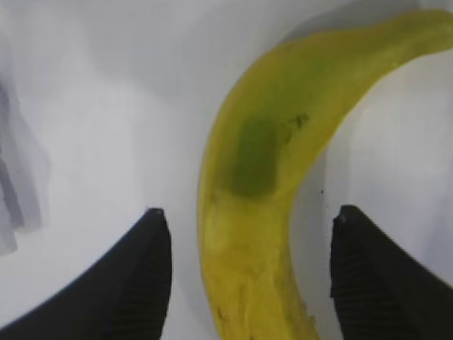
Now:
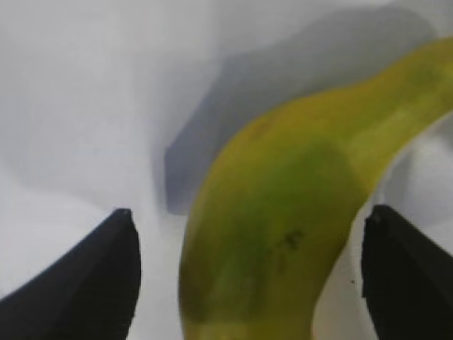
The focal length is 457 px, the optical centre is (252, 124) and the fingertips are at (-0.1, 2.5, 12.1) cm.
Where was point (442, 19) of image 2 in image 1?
out of view
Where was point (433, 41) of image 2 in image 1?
[417, 10]
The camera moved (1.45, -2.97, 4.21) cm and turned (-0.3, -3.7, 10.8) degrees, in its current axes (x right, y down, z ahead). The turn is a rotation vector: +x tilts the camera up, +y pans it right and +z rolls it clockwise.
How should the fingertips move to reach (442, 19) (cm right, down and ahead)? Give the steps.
Same point in image 1: out of view, so can't triangulate
Depth ≈ 11.0 cm
Right of the camera = (x − centre x) × depth ÷ focal length = (442 − 252) × 11.0 ÷ 457 = 4.6 cm
Down from the camera = (y − centre y) × depth ÷ focal length = (19 − 124) × 11.0 ÷ 457 = -2.5 cm
Offset = (right, down, depth) − fingertips = (4.6, -2.5, 11.0) − (-0.1, 2.5, 12.1) = (4.7, -5.0, -1.1) cm
Between the fingers? no
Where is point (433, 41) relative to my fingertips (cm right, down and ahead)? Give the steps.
Same point in image 1: (417, 10)
Lens distortion: small
Without the rotation = (417, 10) rotated by (0.3, 3.7, -10.8) degrees = (426, -28)
Parallax in y = -28 − 41 = -69 px
Pixels from centre = -28 − 124 = -152 px
Depth = (focal length × move down − pixels from centre × move ahead) ÷ parallax = (457 × (-2.97) − (-152) × 4.21) ÷ (-69) = (-1357.29 − (-639.92)) ÷ (-69) = -717.37 ÷ (-69) = 10.4 cm
Right of the camera = (x − centre x) × depth ÷ focal length = (433 − 252) × 10.4 ÷ 457 = 4.1 cm
Down from the camera = (y − centre y) × depth ÷ focal length = (41 − 124) × 10.4 ÷ 457 = -1.9 cm
Offset = (right, down, depth) − fingertips = (4.1, -1.9, 10.4) − (-0.1, 2.5, 12.1) = (4.2, -4.4, -1.7) cm
Between the fingers? no
